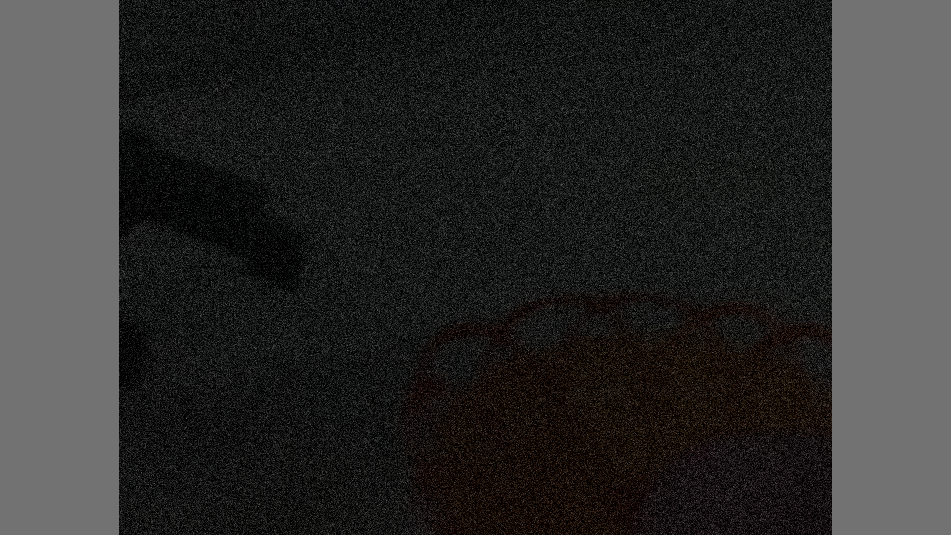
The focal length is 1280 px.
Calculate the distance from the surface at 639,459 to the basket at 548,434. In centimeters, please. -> 2.7 centimeters
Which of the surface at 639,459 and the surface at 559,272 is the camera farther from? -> The surface at 559,272
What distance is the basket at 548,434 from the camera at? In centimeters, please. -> 36.4 centimeters
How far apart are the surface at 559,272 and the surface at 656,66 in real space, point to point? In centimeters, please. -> 22.6 centimeters
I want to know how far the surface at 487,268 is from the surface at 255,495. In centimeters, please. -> 14.5 centimeters
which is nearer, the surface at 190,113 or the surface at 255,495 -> The surface at 255,495
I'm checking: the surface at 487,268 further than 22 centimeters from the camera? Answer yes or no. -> Yes
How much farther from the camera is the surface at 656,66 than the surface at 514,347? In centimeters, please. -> 29.9 centimeters
